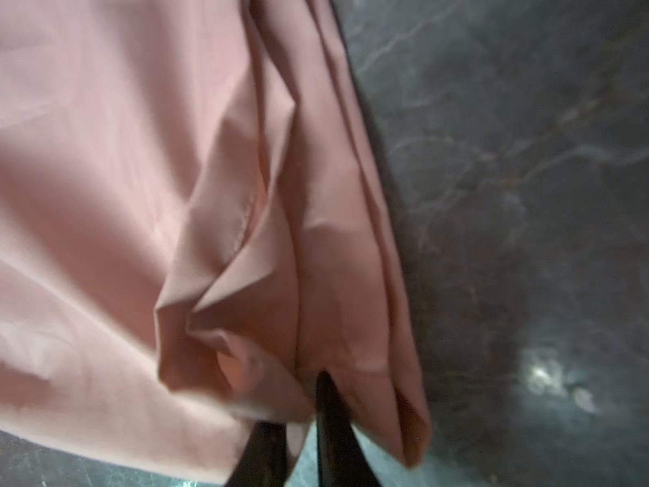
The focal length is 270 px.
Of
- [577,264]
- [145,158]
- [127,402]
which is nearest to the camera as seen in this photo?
[577,264]

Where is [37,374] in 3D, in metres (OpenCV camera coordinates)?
(-0.155, 0.066, 0.133)

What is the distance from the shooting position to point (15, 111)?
110 mm

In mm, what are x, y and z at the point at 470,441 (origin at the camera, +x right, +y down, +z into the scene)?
(42, 54, 85)

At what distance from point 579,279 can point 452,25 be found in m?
0.064

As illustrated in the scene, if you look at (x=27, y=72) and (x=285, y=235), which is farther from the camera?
(x=27, y=72)

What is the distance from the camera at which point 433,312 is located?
0.271 feet

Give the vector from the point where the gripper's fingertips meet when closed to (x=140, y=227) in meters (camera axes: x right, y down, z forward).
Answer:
(-0.062, -0.054, 0.006)

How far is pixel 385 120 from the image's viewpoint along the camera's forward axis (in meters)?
0.078

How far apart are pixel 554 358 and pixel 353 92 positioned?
0.083 meters

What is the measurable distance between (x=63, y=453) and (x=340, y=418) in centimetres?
24.8

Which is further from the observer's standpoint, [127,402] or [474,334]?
[127,402]

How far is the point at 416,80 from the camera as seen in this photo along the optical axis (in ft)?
0.243

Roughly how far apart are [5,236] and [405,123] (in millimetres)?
175

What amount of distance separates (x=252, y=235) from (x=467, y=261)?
0.200ft

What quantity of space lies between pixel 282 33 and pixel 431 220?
0.065m

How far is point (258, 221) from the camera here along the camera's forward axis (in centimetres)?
8.4

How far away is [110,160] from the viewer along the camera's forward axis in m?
0.101

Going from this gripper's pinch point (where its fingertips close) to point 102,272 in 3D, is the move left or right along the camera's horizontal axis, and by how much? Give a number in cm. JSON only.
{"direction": "left", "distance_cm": 8.2}

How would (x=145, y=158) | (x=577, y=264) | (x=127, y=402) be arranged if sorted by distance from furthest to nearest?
(x=127, y=402)
(x=145, y=158)
(x=577, y=264)

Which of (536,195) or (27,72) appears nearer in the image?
(536,195)

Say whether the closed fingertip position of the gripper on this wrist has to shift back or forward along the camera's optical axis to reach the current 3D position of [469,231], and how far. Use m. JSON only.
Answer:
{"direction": "back", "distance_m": 0.019}

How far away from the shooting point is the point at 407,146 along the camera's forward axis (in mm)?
77

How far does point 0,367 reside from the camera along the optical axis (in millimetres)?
138

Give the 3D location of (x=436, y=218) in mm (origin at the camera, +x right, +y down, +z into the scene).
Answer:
(30, -7, 78)

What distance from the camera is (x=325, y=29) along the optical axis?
76 mm

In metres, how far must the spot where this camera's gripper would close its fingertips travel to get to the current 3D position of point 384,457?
0.036
